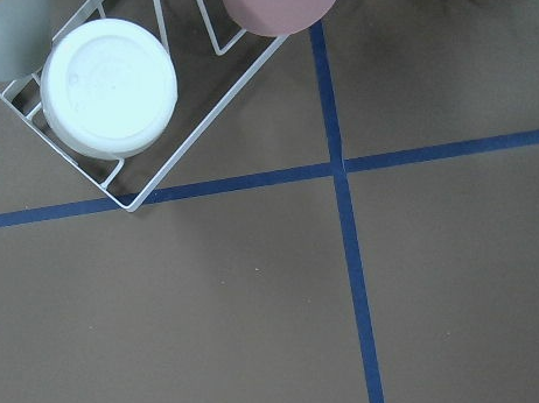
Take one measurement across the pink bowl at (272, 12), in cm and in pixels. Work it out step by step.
True span ≈ 5.9 cm
Edges: (229, 12), (326, 12)
Apparent span = 326 − 229 = 97 px
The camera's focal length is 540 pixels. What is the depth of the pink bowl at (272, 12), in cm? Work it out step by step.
Depth = focal length × true span ÷ apparent span = 540 × 5.9 ÷ 97 = 32.8 cm
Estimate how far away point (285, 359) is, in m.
0.380
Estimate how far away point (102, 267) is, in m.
0.397
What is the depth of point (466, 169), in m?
0.377
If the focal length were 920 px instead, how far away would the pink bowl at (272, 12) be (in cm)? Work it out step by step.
Depth = focal length × true span ÷ apparent span = 920 × 5.9 ÷ 97 = 56.0 cm
